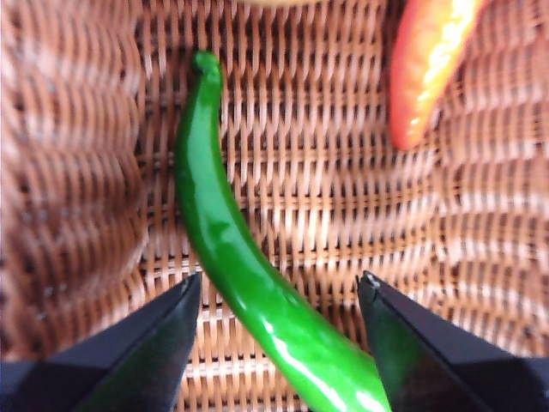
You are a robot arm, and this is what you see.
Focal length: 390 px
Query: Point to any pepper. Answer 'n/a' if you can't see it.
Result: <237, 265>
Query: From this vantage point, how far off is the surface at <165, 250>? No need to be exact. Spell it out.
Result: Sixteen centimetres.
Query: Can you see the basket? (yes/no)
Result: Yes.
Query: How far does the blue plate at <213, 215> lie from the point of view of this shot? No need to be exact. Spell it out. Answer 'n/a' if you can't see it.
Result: n/a
